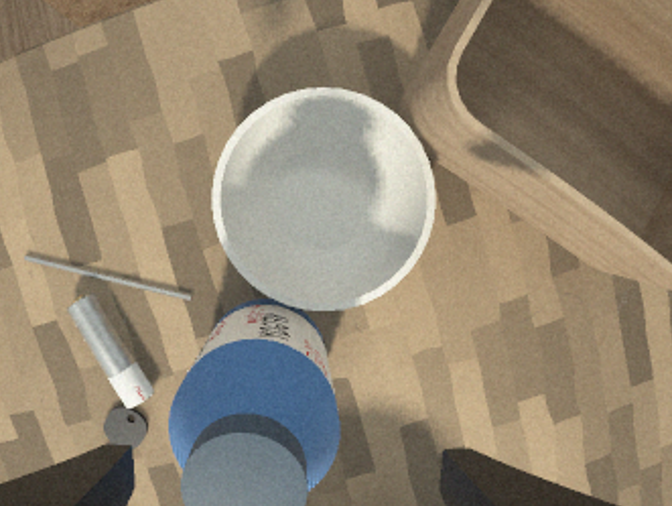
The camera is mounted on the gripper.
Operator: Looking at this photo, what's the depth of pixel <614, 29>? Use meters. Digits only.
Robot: 0.251
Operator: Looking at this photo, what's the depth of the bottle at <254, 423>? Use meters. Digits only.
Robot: 0.141
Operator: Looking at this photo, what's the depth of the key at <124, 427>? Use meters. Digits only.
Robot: 0.253
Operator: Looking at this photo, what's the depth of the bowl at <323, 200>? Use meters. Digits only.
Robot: 0.249
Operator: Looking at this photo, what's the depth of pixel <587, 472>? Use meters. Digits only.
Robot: 0.274
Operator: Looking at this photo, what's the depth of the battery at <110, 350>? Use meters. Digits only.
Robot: 0.239
